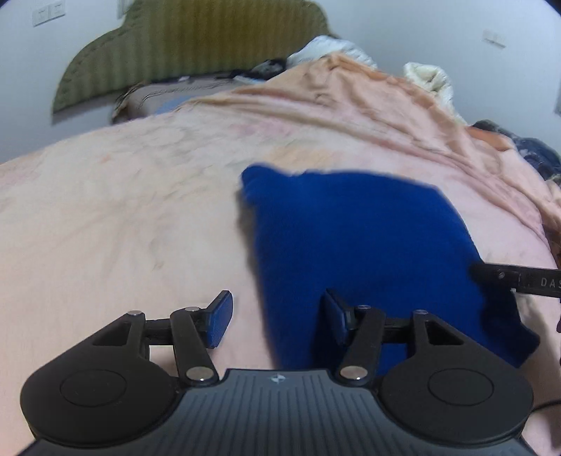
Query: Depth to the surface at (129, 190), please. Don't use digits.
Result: twenty-nine centimetres
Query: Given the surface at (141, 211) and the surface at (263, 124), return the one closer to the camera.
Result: the surface at (141, 211)
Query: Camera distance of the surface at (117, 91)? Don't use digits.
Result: one hundred two centimetres
